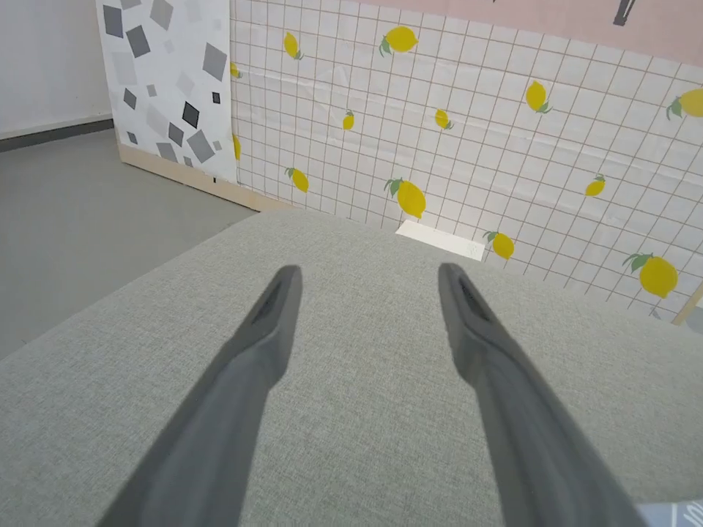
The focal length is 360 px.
lens-to-lemon-patterned wall @ (x=510, y=132) distance: 774 millimeters
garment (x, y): No garment in this image
the spot at (x=91, y=343) depth estimate: 258 millimeters
depth to the spot at (x=564, y=175): 771 millimeters
